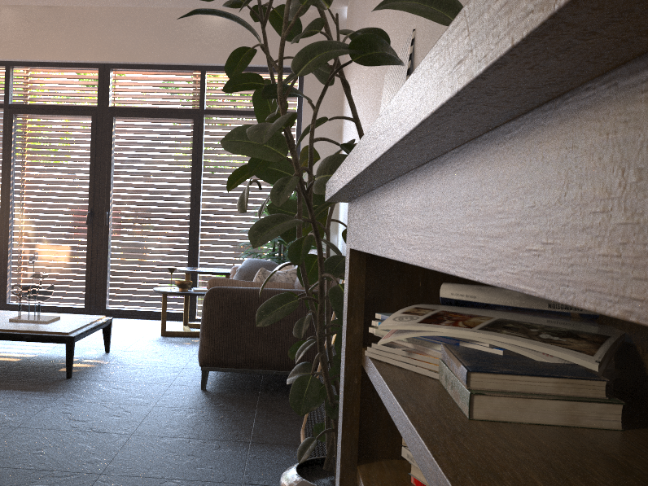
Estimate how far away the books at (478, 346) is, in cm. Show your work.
Endpoints: (380, 340), (578, 362)
Real span ≈ 33.5 cm
Span in the image = √((578 − 380)² + (362 − 340)²) = 199 px
Focal length ≈ 720 px
Depth = focal length × real span / span in the image = 720 × 33.5 / 199 = 121.2 cm
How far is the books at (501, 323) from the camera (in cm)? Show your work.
Endpoints: (397, 310), (615, 348)
Real span ≈ 35.1 cm
Span in the image = √((615 − 397)² + (348 − 310)²) = 221 px
Depth = focal length × real span / span in the image = 720 × 35.1 / 221 = 114.4 cm
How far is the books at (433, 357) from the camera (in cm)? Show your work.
Endpoints: (368, 353), (612, 362)
Real span ≈ 39.7 cm
Span in the image = √((612 − 368)² + (362 − 353)²) = 244 px
Depth = focal length × real span / span in the image = 720 × 39.7 / 244 = 117.1 cm
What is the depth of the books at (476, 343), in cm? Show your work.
Endpoints: (368, 329), (558, 358)
Real span ≈ 32.0 cm
Span in the image = √((558 − 368)² + (358 − 329)²) = 192 px
Depth = focal length × real span / span in the image = 720 × 32.0 / 192 = 120.0 cm
